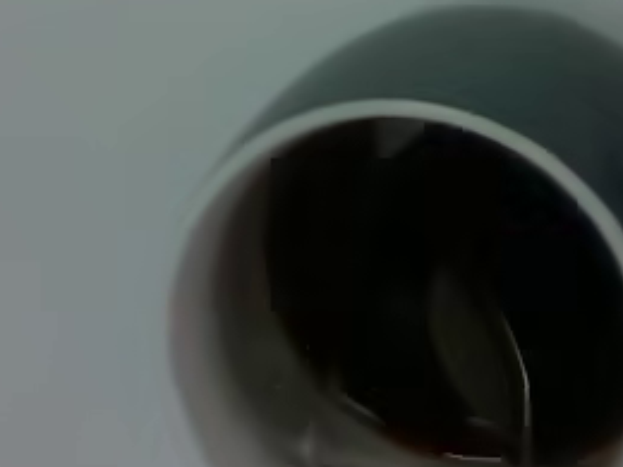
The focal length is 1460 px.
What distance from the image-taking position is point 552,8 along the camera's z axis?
0.282 metres

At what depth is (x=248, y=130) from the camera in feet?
0.981

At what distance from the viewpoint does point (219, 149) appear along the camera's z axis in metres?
0.313

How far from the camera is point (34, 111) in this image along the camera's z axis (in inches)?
12.78

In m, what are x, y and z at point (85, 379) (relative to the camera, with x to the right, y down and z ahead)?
(-0.052, 0.034, 0.338)

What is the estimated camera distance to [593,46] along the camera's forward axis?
27.9cm

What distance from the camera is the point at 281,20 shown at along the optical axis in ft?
0.988

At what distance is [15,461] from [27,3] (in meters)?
0.110

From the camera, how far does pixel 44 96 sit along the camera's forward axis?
1.060 feet

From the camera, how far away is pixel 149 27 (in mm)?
311

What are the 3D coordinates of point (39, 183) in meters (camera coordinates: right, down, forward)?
(-0.062, -0.011, 0.329)

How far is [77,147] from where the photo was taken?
32.4cm

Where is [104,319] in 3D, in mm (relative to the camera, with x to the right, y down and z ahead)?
(-47, 20, 333)

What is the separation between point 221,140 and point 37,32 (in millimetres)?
49
